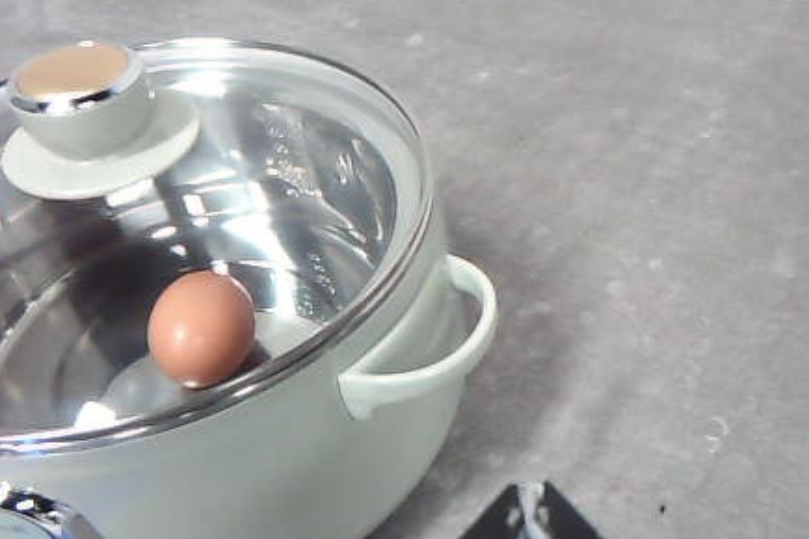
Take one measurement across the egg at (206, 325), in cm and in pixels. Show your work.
Real span ≈ 5.0 cm
Endpoints: (161, 371), (244, 288)
Span in pixels = √((244 − 161)² + (371 − 288)²) = 117 px
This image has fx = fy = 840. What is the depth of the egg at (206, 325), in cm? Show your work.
Depth = focal length × real span / span in pixels = 840 × 5.0 / 117 = 35.9 cm
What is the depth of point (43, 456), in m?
0.260
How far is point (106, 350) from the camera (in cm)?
42.4
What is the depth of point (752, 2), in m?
0.708
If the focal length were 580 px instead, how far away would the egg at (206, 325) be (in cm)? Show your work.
Depth = focal length × real span / span in pixels = 580 × 5.0 / 117 = 24.8 cm
